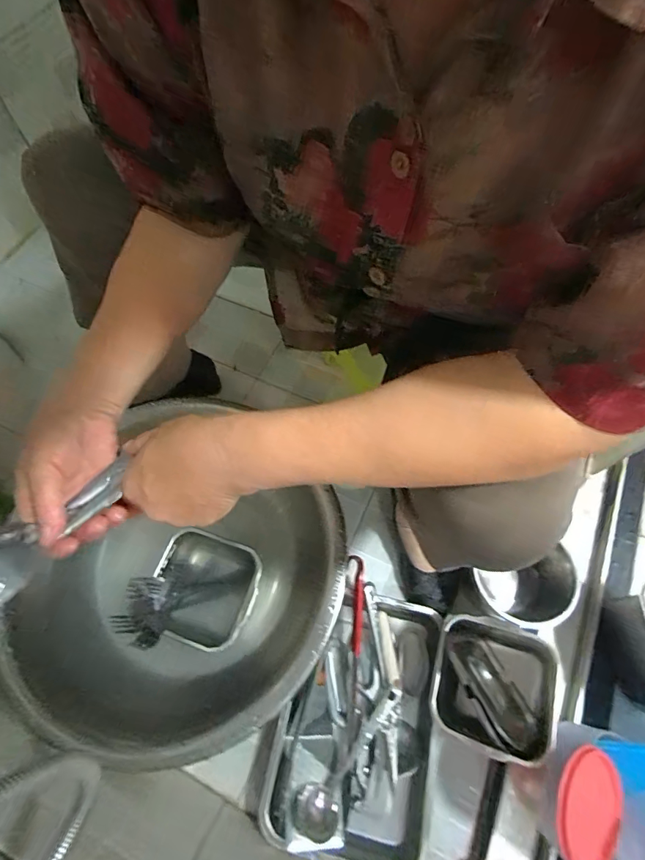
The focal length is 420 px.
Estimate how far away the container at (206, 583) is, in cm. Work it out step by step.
Opposite edges: (224, 539), (182, 639)
Real span ≈ 15.6 cm
Span in pixels = √((224 - 182)² + (639 - 539)²) = 108 px
Distance = focal length · real span / span in pixels = 420 · 15.6 / 108 = 60.7 cm
